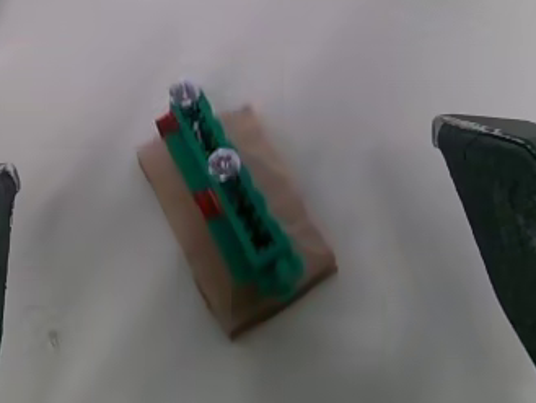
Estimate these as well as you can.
If the photo is rotated 90 degrees clockwise, which ends up farther left: the small screw located at (224, 162) or the small green terminal block located at (261, 256)? the small green terminal block
If the image is revealed gradually from the bottom up, which of the small screw located at (224, 162) or the small green terminal block located at (261, 256) appears last? the small screw
